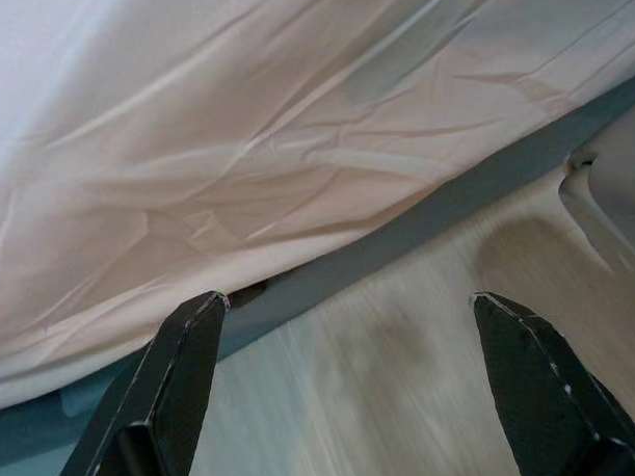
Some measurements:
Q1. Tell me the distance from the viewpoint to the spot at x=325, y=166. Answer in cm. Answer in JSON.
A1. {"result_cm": 23.6}

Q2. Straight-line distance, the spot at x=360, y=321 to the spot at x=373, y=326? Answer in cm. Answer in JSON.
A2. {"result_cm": 1.9}

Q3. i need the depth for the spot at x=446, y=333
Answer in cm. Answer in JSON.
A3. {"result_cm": 50.9}

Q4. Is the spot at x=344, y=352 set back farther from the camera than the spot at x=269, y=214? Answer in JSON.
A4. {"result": true}

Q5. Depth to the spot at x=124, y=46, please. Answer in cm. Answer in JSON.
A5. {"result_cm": 15.7}

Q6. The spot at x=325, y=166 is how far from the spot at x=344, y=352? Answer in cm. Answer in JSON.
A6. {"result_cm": 36.6}

